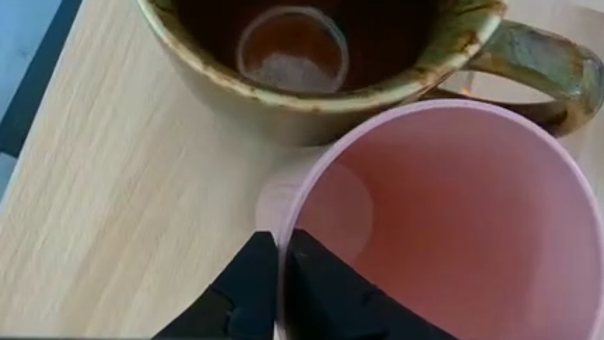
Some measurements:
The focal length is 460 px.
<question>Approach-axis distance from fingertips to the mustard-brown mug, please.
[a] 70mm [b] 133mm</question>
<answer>[b] 133mm</answer>
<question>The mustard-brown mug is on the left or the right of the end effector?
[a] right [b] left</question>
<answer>[a] right</answer>
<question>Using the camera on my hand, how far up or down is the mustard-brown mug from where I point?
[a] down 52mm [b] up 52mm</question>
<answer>[b] up 52mm</answer>
